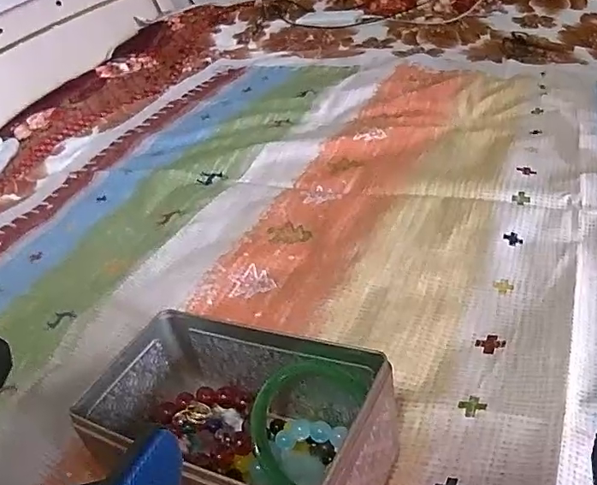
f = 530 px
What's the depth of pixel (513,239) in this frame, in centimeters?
40.0 centimeters
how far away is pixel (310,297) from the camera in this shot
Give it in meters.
0.391 meters
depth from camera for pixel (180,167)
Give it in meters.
0.630 meters
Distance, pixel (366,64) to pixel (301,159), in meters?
0.351 meters
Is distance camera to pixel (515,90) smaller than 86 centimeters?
yes
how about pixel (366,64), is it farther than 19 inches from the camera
yes
